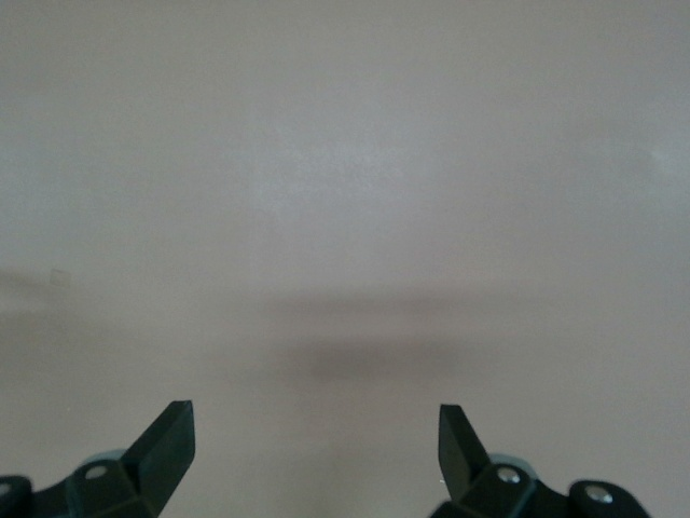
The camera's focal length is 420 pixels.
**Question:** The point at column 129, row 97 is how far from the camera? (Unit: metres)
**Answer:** 0.571m

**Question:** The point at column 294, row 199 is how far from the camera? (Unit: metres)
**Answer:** 0.581m

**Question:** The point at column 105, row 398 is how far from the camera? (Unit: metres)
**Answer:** 0.612m

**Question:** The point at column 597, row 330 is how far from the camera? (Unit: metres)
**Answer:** 0.592m

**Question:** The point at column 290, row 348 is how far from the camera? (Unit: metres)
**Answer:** 0.600m

